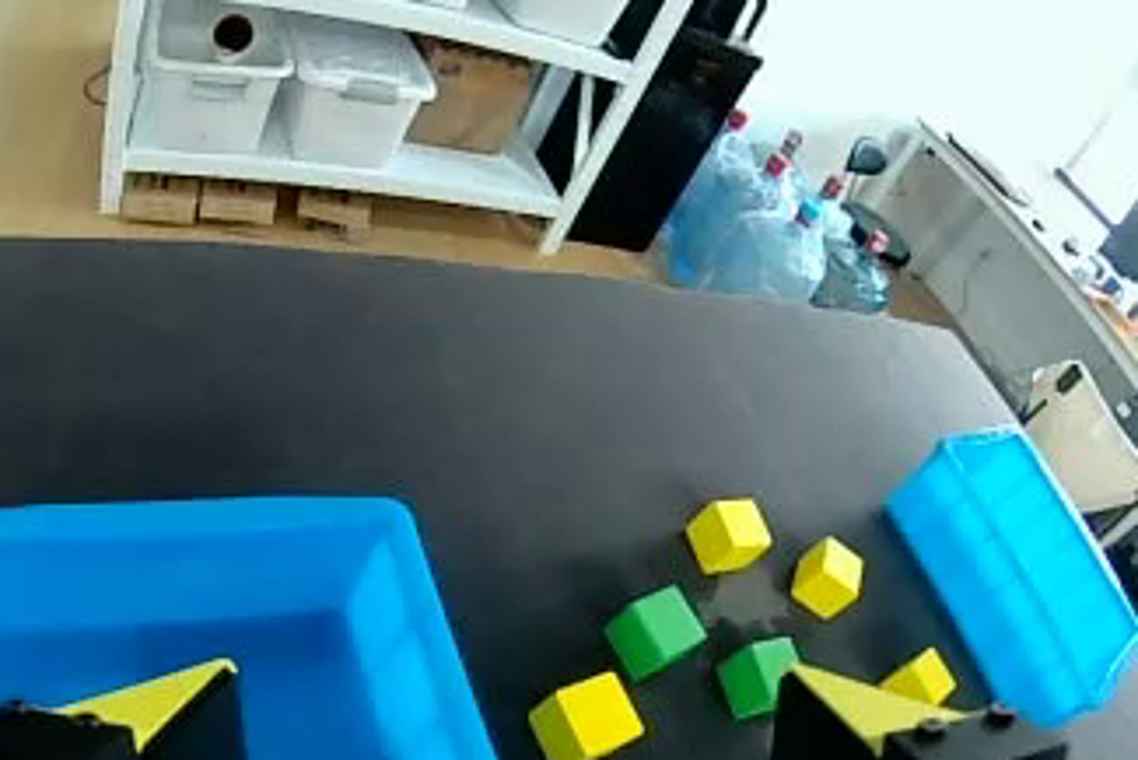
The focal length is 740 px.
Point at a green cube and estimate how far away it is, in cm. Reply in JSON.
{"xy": [656, 628], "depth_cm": 31.3}
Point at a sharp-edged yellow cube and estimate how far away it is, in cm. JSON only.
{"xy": [828, 583], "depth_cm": 38.5}
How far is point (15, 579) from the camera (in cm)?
20.1
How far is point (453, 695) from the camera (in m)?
0.219
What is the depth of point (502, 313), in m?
0.464
